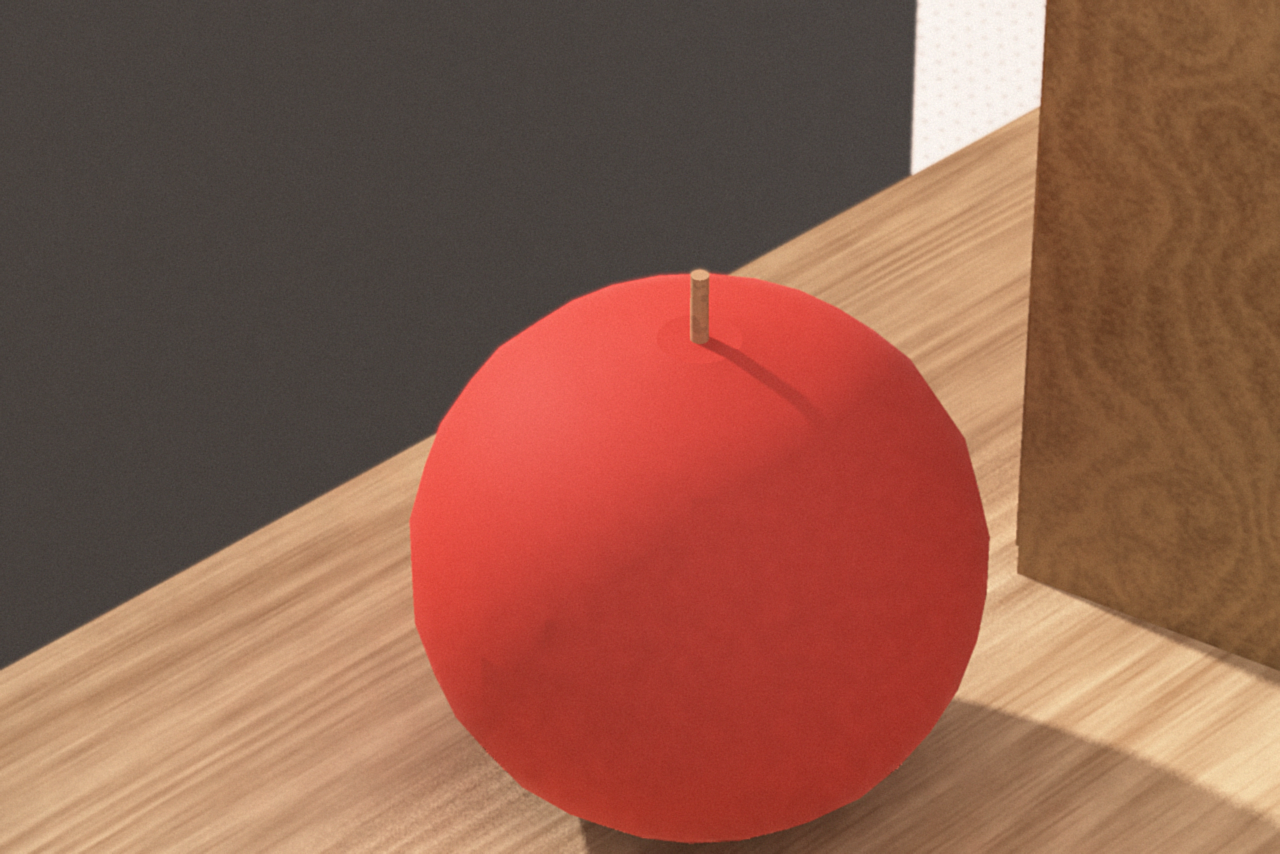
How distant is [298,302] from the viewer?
42.09 inches

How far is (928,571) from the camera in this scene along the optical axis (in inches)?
23.62

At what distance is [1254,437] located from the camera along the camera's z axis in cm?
64.3

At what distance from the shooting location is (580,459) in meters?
0.594

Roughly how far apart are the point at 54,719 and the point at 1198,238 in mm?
177

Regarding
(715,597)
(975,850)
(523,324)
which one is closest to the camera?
(715,597)

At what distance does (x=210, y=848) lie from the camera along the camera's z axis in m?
0.633

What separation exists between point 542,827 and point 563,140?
1.611ft

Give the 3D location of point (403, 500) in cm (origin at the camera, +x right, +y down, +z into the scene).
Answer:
(-3.6, 1.1, 69.8)

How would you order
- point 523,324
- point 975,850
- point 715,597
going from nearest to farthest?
point 715,597, point 975,850, point 523,324

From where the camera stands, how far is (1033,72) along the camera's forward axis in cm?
221.8

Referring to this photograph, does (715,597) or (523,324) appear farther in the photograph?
(523,324)

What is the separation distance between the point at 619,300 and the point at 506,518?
38 mm

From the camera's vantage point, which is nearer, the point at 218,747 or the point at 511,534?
the point at 511,534

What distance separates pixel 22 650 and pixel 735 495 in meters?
0.493

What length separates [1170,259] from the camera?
63.5 centimetres

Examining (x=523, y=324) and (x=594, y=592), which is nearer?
(x=594, y=592)

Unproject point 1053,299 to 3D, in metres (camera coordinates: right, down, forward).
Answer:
(0.059, -0.018, 0.651)

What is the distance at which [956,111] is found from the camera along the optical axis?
218.9 centimetres

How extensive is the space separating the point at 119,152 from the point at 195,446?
89 millimetres

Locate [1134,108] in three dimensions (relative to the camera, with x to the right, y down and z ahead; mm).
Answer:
(68, -44, 625)

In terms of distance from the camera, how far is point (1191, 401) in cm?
64.6

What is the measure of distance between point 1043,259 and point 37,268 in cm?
40.3
